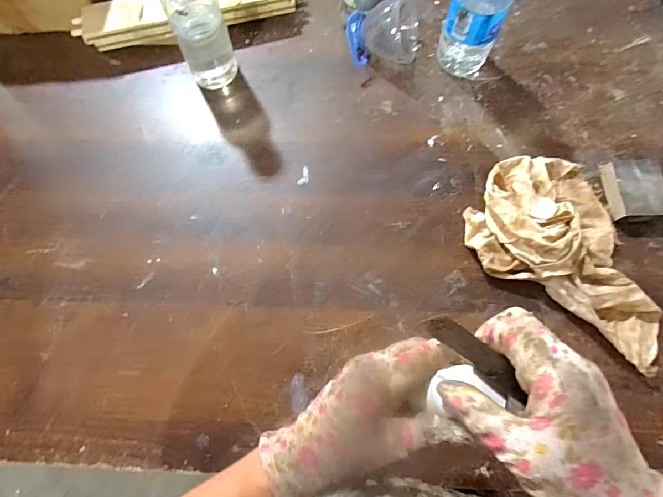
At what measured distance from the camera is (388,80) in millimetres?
551

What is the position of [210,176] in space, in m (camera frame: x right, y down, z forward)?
(-0.156, -0.093, 0.504)

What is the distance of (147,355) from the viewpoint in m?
0.449

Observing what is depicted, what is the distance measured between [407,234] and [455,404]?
25.4 centimetres

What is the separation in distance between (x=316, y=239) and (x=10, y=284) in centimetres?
37.1

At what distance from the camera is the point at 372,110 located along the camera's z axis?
0.540m

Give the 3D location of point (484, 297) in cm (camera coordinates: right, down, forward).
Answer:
(17.0, 5.3, 47.6)

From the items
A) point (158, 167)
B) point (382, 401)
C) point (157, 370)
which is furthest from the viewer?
point (158, 167)

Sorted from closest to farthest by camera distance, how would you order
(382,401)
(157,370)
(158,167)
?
(382,401) < (157,370) < (158,167)

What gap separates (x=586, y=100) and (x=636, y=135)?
0.073 metres

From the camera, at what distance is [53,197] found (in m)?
0.497

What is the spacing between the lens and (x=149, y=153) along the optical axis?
518 millimetres

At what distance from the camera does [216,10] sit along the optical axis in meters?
0.461

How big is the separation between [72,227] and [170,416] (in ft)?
0.863

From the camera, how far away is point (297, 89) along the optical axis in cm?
54.5

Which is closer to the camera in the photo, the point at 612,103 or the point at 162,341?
the point at 162,341

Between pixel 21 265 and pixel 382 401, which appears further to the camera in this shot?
pixel 21 265

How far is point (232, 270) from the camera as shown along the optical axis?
47.9cm

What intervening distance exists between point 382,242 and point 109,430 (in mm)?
365

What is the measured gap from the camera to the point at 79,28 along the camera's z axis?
0.516 metres

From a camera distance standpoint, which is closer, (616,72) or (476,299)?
(476,299)

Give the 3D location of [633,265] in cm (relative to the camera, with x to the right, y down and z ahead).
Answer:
(34.1, 1.6, 49.2)

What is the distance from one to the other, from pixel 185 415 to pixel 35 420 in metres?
0.166
